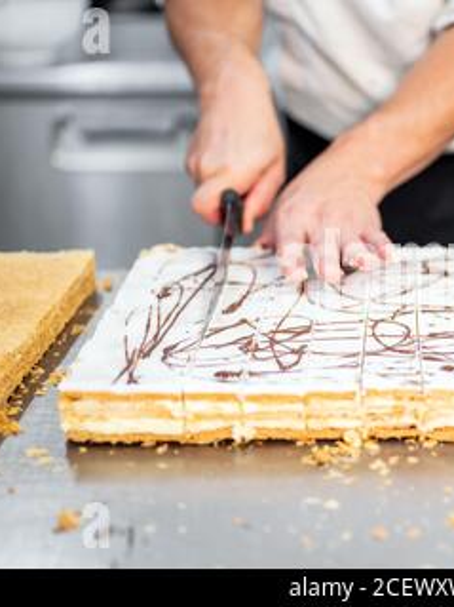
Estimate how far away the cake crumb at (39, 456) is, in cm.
112.4
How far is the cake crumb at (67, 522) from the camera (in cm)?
101.0
